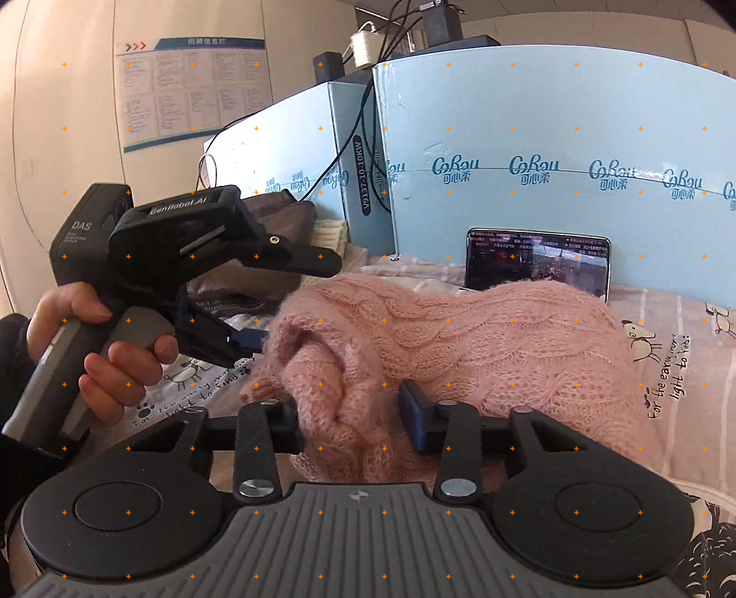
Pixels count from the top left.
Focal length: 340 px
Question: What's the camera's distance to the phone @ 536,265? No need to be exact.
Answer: Measured from the camera, the phone @ 536,265 is 0.32 m away.

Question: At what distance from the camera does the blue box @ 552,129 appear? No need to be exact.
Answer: Relative to the camera, the blue box @ 552,129 sits at a depth of 0.27 m.

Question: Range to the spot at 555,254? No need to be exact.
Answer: The range from the camera to the spot at 555,254 is 0.31 m.

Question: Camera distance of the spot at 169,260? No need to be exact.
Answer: By my estimate, the spot at 169,260 is 0.17 m from the camera.

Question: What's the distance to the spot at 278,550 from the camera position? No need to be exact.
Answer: By my estimate, the spot at 278,550 is 0.04 m from the camera.

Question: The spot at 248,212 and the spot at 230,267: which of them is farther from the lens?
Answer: Of the spot at 248,212 and the spot at 230,267, the more distant from the viewpoint is the spot at 230,267.

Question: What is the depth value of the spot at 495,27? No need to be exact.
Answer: By my estimate, the spot at 495,27 is 2.68 m from the camera.

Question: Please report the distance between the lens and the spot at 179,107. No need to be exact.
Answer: The scene depth at the spot at 179,107 is 1.69 m.

